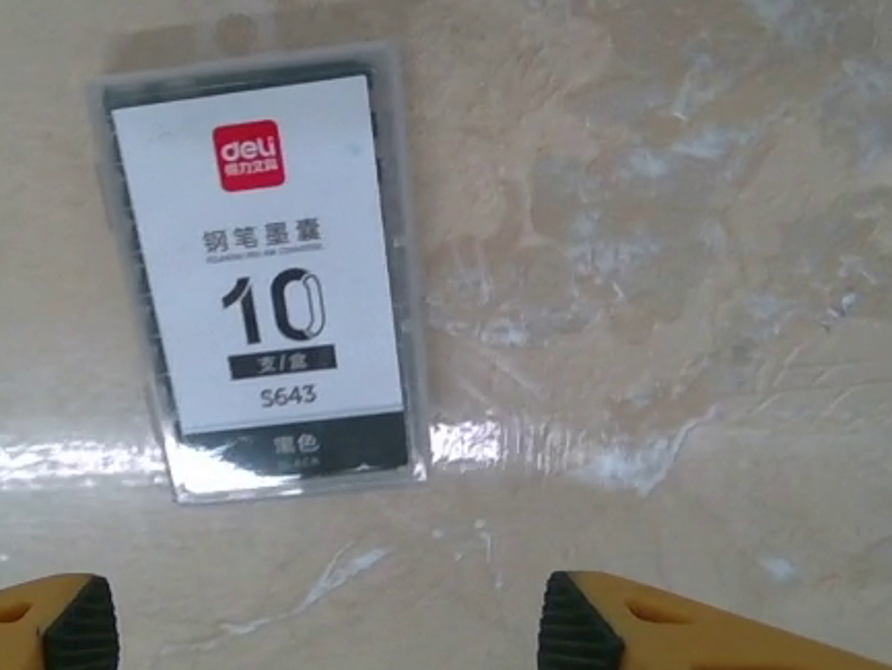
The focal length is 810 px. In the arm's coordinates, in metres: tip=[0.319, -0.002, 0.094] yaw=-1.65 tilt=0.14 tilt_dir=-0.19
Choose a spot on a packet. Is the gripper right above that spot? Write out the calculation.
Packet: pixel (266, 269)
Spot straight below the gripper: (332, 387)
Error right in the picture ≈ -0.012 m
Error up in the picture ≈ 0.024 m
Picture right, in the arm's axes = (cos(yaw), sin(yaw)) = (cos(-1.65), sin(-1.65)) = (-0.079, -0.997)
Picture up, in the arm's axes = (-sin(yaw), cos(yaw)) = (0.997, -0.079)
Move = error right · picture right + error up · picture up = -0.012 · (-0.079, -0.997) + 0.024 · (0.997, -0.079) = (0.025, 0.010) m
Goal = tip + move = (0.319, -0.002) + (0.025, 0.010) = (0.344, 0.008) m
Length of the move = √(0.025² + 0.010²) = 0.027 m
Lined up (within 0.02 m)? 0.027 ≥ 0.02, so no
